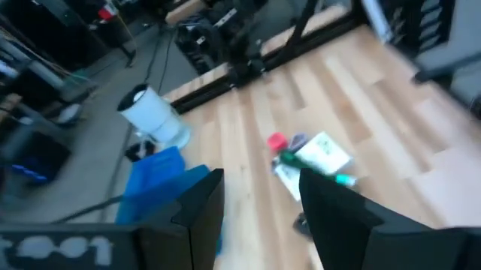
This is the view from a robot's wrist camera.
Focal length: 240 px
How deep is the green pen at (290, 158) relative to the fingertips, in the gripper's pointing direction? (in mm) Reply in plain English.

About 320 mm, forward only.

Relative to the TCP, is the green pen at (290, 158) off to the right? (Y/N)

Y

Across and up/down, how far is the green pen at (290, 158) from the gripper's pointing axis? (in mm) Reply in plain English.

You'd move 79 mm to the right and 138 mm down.

